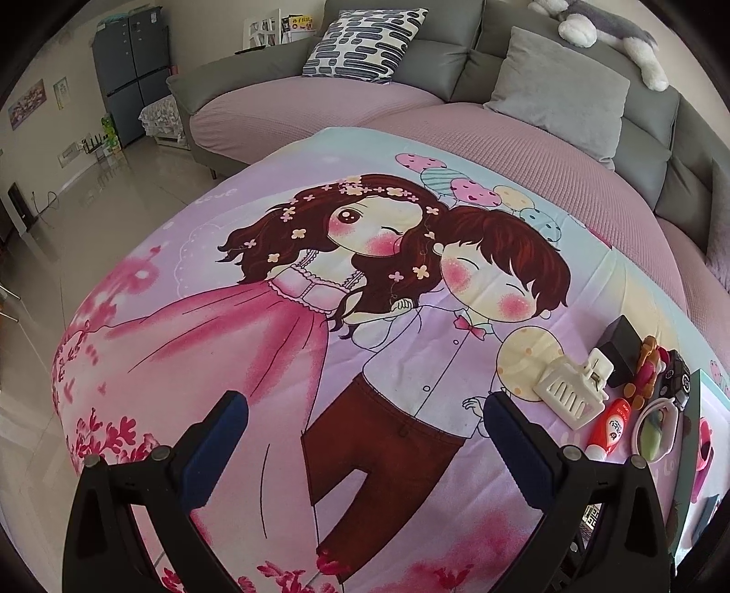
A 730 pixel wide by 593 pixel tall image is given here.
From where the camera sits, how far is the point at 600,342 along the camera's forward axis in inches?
7.01

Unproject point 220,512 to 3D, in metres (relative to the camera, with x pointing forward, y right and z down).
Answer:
(0.117, -0.084, 0.116)

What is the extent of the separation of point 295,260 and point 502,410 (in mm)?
187

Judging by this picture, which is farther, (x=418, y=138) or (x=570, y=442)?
(x=418, y=138)

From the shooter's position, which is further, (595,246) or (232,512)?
(595,246)

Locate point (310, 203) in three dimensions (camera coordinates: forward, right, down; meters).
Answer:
(0.253, -0.052, -0.107)

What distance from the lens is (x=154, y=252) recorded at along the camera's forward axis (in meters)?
0.220

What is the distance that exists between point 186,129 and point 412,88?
898 mm

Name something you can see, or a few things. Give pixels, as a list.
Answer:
- grey sofa (456, 49)
- tiled floor (68, 227)

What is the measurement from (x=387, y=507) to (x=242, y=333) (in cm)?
14.4

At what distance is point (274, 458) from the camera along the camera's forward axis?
0.459 ft

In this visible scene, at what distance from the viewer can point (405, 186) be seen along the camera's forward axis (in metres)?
0.272

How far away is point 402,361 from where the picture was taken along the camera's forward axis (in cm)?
17.8

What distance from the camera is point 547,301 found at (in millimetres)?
204

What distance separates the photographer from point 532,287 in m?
0.210

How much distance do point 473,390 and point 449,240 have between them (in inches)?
5.15

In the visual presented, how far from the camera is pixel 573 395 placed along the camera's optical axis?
0.150 meters

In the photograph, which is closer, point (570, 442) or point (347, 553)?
point (347, 553)
